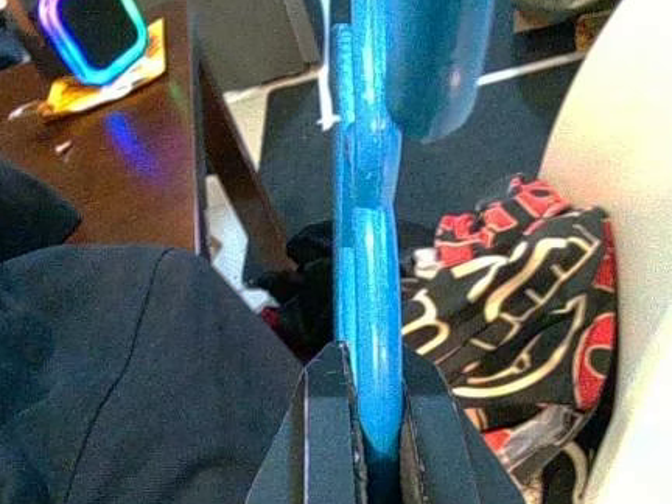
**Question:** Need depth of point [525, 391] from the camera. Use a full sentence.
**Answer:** From where the picture was taken, point [525, 391] is about 37.9 cm away.

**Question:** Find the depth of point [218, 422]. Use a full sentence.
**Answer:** Looking through the camera, point [218, 422] is about 24.5 cm away.

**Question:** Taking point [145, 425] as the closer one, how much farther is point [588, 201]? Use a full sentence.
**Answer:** The distance from the camera to point [588, 201] minus the distance to point [145, 425] comes out to 22.0 cm.

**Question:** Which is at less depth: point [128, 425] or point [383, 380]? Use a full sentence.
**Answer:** Comparing point [128, 425] and point [383, 380], the smaller distance from the camera belongs to point [383, 380].

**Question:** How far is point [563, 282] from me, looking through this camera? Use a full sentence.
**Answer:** The distance from the camera to point [563, 282] is 40.3 cm.

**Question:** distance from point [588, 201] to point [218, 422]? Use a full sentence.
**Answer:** Measured point to point, point [588, 201] and point [218, 422] are 32.4 cm apart.

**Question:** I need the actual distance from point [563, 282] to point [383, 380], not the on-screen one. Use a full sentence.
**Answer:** The distance separating point [563, 282] and point [383, 380] is roughly 34.3 cm.

